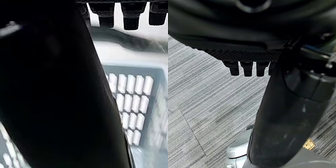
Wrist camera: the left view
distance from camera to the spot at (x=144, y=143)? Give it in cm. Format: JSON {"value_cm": 38.9}
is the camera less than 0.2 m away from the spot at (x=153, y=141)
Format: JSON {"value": false}
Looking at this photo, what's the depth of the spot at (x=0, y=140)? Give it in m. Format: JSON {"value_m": 0.331}
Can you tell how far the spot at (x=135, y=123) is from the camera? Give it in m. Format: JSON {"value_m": 0.380}
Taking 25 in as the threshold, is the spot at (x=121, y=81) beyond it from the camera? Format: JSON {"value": false}
